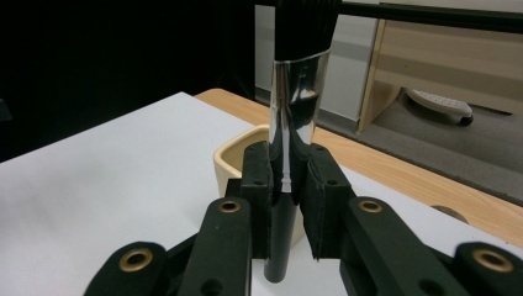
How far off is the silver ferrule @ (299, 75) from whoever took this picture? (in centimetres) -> Somewhere near 6.6 centimetres.
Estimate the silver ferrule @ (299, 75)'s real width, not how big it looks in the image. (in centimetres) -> Maybe 1.1 centimetres.
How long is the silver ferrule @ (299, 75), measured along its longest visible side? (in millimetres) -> It measures roughly 37 millimetres.
